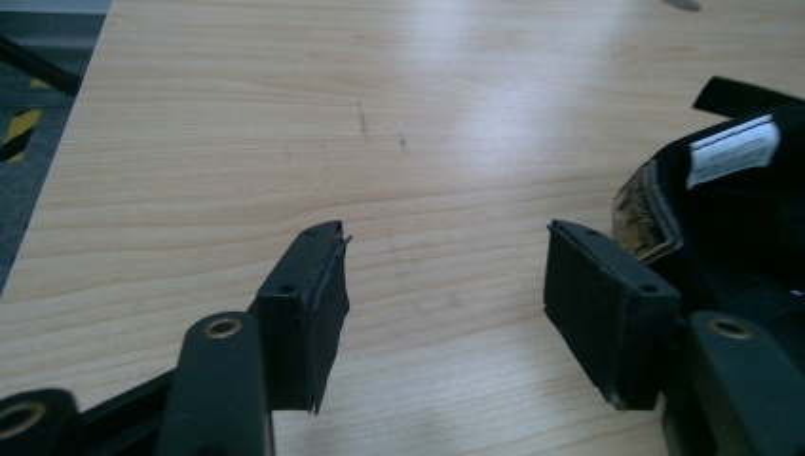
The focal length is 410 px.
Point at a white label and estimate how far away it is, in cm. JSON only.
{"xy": [730, 149], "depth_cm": 13.9}
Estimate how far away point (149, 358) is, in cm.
14.2
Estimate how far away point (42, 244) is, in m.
0.16
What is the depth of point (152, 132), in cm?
21.0
